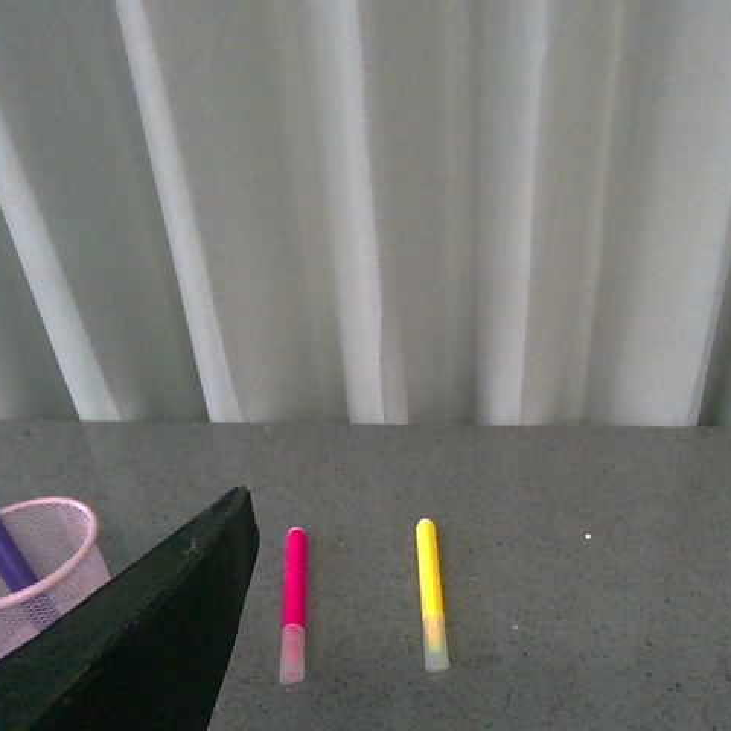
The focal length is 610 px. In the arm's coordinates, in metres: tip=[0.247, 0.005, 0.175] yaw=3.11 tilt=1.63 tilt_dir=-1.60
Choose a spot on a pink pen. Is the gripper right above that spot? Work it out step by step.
Pink pen: pixel (294, 582)
Spot straight below the gripper: below the image
Error right in the image ≈ -0.128 m
Error up in the image ≈ 0.247 m
Image right, in the arm's axes = (cos(yaw), sin(yaw)) = (cos(3.11), sin(3.11)) = (-1.000, 0.032)
Image up, in the arm's axes = (-sin(yaw), cos(yaw)) = (-0.032, -1.000)
Move = error right × image right + error up × image up = -0.128 × (-1.000, 0.032) + 0.247 × (-0.032, -1.000) = (0.120, -0.251) m
Goal = tip + move = (0.247, 0.005) + (0.120, -0.251) = (0.367, -0.246) m
Length of the move = √(0.120² + (-0.251)²) = 0.278 m
Lined up (within 0.02 m)? 0.278 ≥ 0.02, so no
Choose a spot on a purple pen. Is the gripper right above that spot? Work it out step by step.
Purple pen: pixel (3, 552)
Spot straight below the gripper: below the image
Error right in the image ≈ -0.285 m
Error up in the image ≈ 0.197 m
Image right, in the arm's axes = (cos(yaw), sin(yaw)) = (cos(3.11), sin(3.11)) = (-1.000, 0.032)
Image up, in the arm's axes = (-sin(yaw), cos(yaw)) = (-0.032, -1.000)
Move = error right × image right + error up × image up = -0.285 × (-1.000, 0.032) + 0.197 × (-0.032, -1.000) = (0.279, -0.206) m
Goal = tip + move = (0.247, 0.005) + (0.279, -0.206) = (0.526, -0.201) m
Length of the move = √(0.279² + (-0.206)²) = 0.347 m
Lined up (within 0.02 m)? 0.347 ≥ 0.02, so no
